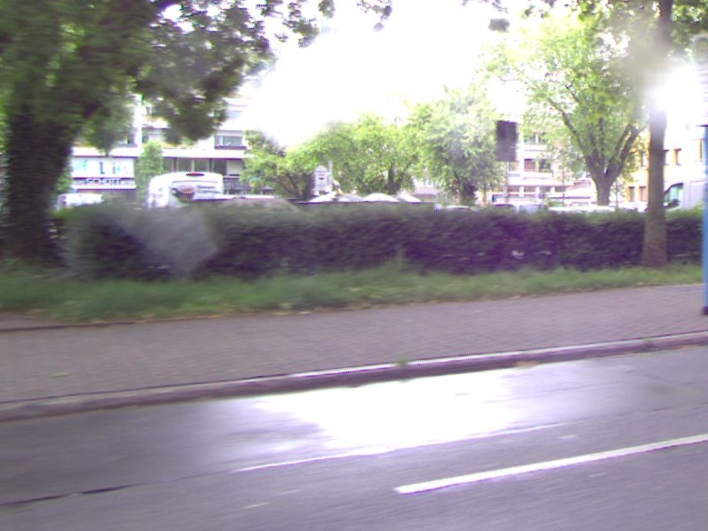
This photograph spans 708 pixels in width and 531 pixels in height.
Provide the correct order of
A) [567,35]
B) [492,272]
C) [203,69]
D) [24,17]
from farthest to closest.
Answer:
[567,35] → [203,69] → [492,272] → [24,17]

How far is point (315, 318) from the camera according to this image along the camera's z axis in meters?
10.4

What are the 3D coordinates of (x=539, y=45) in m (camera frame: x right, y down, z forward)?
(9.67, -11.04, 45.38)

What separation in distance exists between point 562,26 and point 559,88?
3.13 metres

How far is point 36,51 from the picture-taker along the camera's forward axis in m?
11.3

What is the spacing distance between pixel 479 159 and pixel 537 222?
160 feet

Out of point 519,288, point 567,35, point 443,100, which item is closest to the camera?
point 519,288

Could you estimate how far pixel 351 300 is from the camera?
1178 cm

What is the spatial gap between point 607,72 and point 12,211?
12764 mm

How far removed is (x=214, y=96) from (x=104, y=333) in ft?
42.6

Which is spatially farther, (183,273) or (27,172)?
(27,172)

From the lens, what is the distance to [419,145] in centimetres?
6666

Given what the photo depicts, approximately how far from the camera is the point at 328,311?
36.4ft

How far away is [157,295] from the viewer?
1135cm

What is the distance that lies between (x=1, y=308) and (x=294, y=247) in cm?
454

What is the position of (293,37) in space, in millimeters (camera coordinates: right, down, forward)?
(-1704, -6268, 25794)

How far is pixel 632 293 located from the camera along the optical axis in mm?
12016

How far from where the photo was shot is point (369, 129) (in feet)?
247

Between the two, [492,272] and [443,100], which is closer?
[492,272]

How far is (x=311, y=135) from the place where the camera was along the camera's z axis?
262ft

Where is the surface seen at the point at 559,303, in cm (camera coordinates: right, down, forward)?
(267, 49, 1146)

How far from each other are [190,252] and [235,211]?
36.0 inches

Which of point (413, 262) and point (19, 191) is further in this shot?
point (19, 191)
